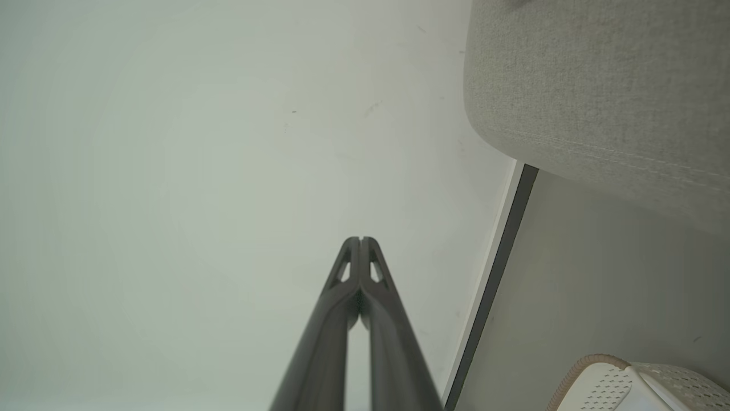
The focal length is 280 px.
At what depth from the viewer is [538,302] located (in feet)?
2.17

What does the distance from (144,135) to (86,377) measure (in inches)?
34.10

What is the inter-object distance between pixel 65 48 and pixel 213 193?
1.299 feet

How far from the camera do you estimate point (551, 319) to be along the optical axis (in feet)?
2.03

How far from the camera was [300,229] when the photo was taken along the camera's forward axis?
0.70 m

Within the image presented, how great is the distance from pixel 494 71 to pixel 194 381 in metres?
1.14

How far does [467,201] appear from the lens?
0.69 m

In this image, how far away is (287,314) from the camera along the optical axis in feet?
2.64

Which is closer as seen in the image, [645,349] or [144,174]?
[645,349]

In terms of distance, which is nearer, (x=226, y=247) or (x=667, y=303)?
(x=667, y=303)

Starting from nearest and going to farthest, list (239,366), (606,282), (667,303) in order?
(667,303) → (606,282) → (239,366)

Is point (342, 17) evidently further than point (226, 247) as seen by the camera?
No

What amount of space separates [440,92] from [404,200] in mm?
251

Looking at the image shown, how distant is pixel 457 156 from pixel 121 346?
111.4 centimetres

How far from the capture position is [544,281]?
0.65 metres

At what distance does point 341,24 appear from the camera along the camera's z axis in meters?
0.54

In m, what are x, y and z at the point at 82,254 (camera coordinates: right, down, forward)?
(-0.731, 0.070, 0.694)

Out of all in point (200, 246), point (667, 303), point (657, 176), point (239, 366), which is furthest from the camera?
point (239, 366)

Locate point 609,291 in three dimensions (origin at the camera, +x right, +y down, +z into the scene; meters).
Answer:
(0.451, 0.118, 0.489)

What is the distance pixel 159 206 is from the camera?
26.00 inches

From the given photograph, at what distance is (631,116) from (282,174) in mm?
605

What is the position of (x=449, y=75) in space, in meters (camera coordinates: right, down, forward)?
(0.181, -0.322, 0.581)

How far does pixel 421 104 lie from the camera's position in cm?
60.1
